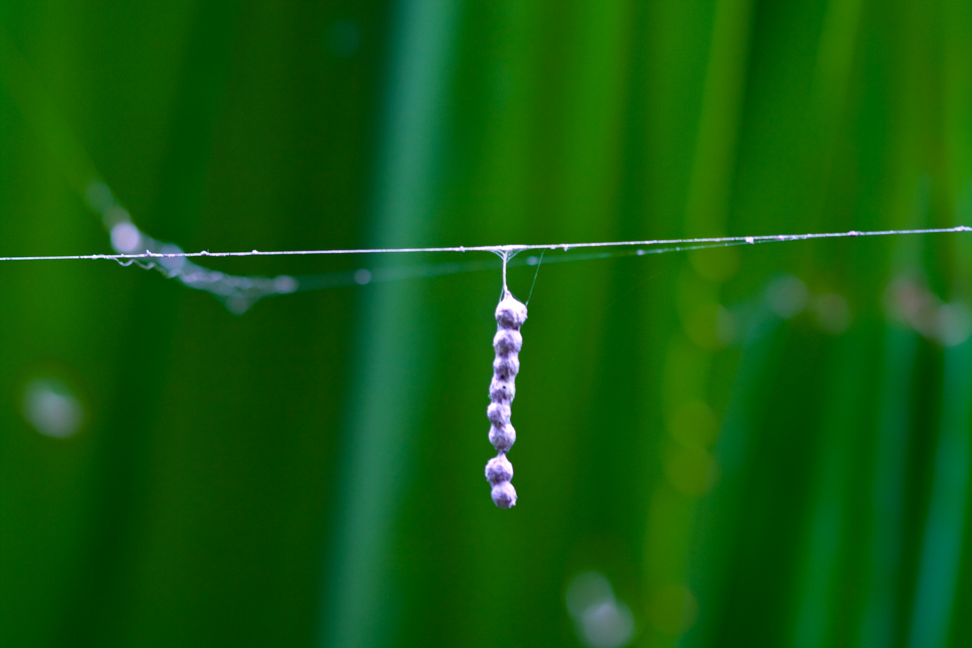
Between pixel x=381, y=266 and the string of spider eggs, the nearer to the camera turns out to be the string of spider eggs.
From the look of it, pixel x=604, y=413 is 7 inches from the camera.
Seen from the camera, pixel x=292, y=294 lies at a depth of 6 inches.
Between pixel x=945, y=273 and pixel x=604, y=413, the distance is 3 inches.
Measured from the camera, pixel x=945, y=273 is 6 inches away.
